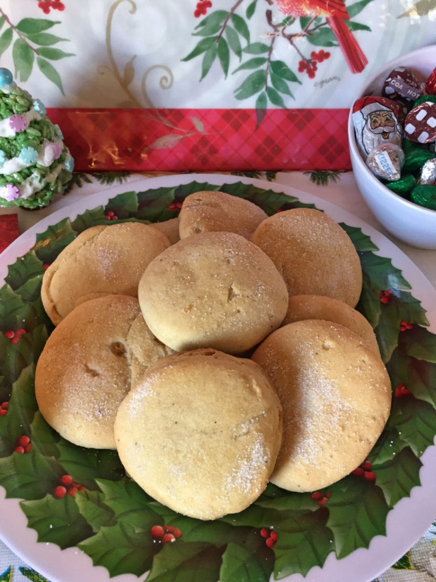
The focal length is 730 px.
Question: Please report the distance between the lens and the round sugar cookie at (x=201, y=433). (Unit: meters) Just the number.
Answer: 0.316

Question: What's the distance between the stack of sugar cookies at (x=216, y=352) and the santa claus wrapped candy at (x=377, y=123) in meters? Just the number.
Answer: 0.179

Question: What's the camera's distance to the santa claus wrapped candy at (x=377, y=123) in meters? Just the number.
Answer: 0.422

Question: What's the distance to the stack of sugar cookies at (x=216, y=352) from the camera position in meters? Just the number.
Answer: 0.332

Question: Is the spot at pixel (x=17, y=142) more remote from the camera than the spot at pixel (x=17, y=470)?
Answer: Yep.

Question: In this picture, how far from the camera is the spot at pixel (x=43, y=313) in meters? Just the number.
Answer: 0.398

Question: How far does the camera sit from the spot at pixel (x=18, y=397) in meters? Just the number.
Answer: 0.361

